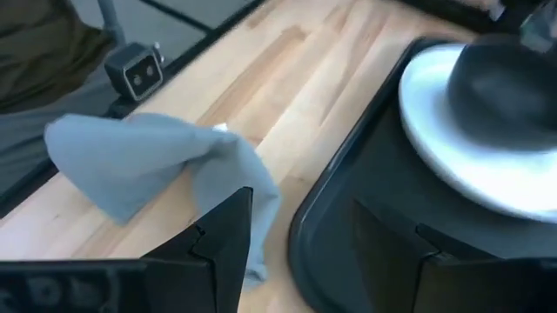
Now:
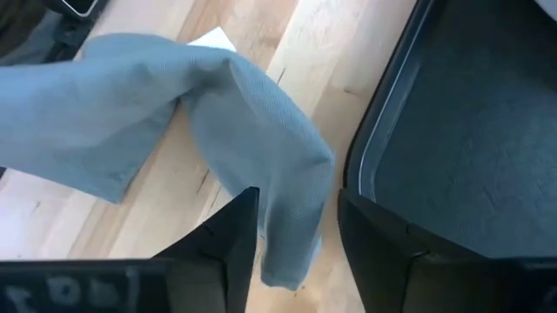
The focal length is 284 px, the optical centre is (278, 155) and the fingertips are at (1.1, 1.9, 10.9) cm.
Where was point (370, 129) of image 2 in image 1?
[310, 203]
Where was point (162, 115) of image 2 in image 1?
[173, 170]
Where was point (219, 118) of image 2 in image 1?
[216, 177]
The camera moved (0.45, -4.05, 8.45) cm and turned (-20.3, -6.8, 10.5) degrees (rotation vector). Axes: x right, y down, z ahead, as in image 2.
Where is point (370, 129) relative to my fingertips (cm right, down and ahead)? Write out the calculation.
Same point in image 1: (310, 203)
Lens distortion: small
With the camera's turn undone = (310, 203) rotated by (20.3, 6.8, -10.5) degrees = (344, 92)
Parallax in y = 92 - 129 = -37 px
Pixels from centre = 92 - 155 = -63 px
Depth = (focal length * move down - pixels from centre * move ahead) / parallax = (284 * (-4.05) - (-63) * 8.45) / (-37) = (-1150.2 - (-532.35)) / (-37) = -617.85 / (-37) = 16.7 cm
Right of the camera = (x - centre x) * depth / focal length = (370 - 278) * 16.7 / 284 = 5.4 cm
Down from the camera = (y - centre y) * depth / focal length = (129 - 155) * 16.7 / 284 = -1.5 cm
Offset = (right, down, depth) - fingertips = (5.4, -1.5, 16.7) - (1.1, 1.9, 10.9) = (4.3, -3.4, 5.8) cm
Between the fingers? no
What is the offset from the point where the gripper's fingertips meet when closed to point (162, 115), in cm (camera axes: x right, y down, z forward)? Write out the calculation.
Same point in image 1: (173, 170)
Lens distortion: small
With the camera's turn undone = (173, 170) rotated by (20.3, 6.8, -10.5) degrees = (202, 85)
Parallax in x = 202 - 162 = 40 px
Pixels from centre = 202 - 278 = -76 px
Depth = (focal length * move right - pixels from centre * move ahead) / parallax = (284 * 0.45 - (-76) * 8.45) / 40 = (127.8 - (-642.2)) / 40 = 770 / 40 = 19.2 cm
Right of the camera = (x - centre x) * depth / focal length = (162 - 278) * 19.2 / 284 = -7.8 cm
Down from the camera = (y - centre y) * depth / focal length = (115 - 155) * 19.2 / 284 = -2.7 cm
Offset = (right, down, depth) - fingertips = (-7.8, -2.7, 19.2) - (1.1, 1.9, 10.9) = (-8.9, -4.6, 8.3) cm
Between the fingers? no
